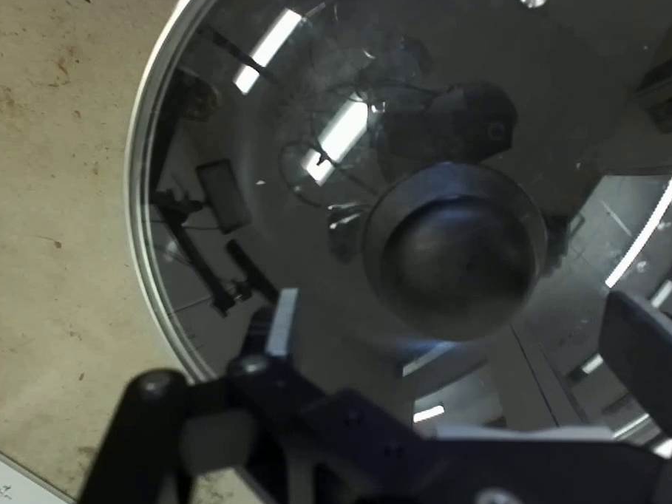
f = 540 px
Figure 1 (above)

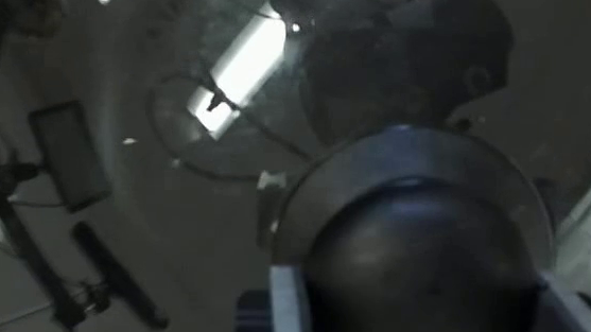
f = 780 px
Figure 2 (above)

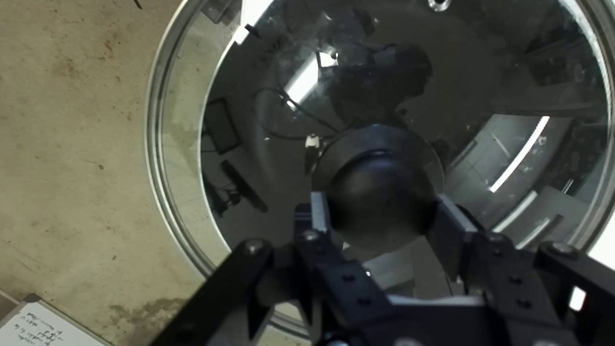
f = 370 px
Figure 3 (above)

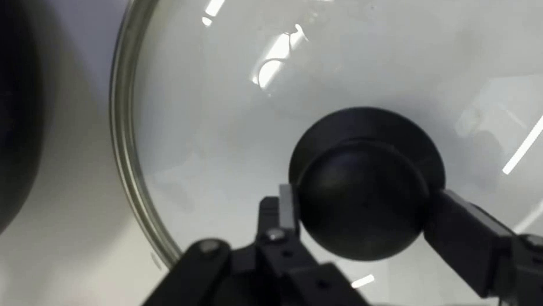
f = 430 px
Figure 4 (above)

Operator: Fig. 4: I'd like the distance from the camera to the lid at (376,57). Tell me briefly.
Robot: Somewhere near 18.6 cm.
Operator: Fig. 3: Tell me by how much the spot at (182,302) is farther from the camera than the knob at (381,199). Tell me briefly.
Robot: 114.9 cm, approximately.
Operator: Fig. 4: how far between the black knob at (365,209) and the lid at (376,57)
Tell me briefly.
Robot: Straight line: 7.0 cm.
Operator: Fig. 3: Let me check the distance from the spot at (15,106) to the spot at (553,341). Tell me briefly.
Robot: About 142.0 cm, straight-line.
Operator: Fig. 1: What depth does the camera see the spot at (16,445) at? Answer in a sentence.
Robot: The camera is 136.4 cm from the spot at (16,445).
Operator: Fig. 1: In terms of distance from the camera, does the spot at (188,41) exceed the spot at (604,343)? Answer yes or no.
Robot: yes
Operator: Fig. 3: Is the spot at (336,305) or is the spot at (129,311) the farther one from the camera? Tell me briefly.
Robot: The spot at (129,311).
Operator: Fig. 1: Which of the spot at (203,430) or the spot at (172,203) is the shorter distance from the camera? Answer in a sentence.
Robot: That's the spot at (203,430).
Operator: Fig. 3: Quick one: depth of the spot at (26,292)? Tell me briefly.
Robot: Depth: 131.5 cm.
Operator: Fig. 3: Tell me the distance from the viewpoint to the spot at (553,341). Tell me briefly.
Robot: Looks like 7.3 cm.
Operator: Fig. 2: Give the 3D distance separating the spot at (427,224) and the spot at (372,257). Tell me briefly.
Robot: Estimated: 1.3 cm.
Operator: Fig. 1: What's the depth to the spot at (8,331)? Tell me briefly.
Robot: About 127.2 cm from the camera.
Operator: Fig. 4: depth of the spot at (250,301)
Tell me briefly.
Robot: About 11.5 cm from the camera.
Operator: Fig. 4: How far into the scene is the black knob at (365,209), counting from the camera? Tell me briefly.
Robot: About 15.6 cm.
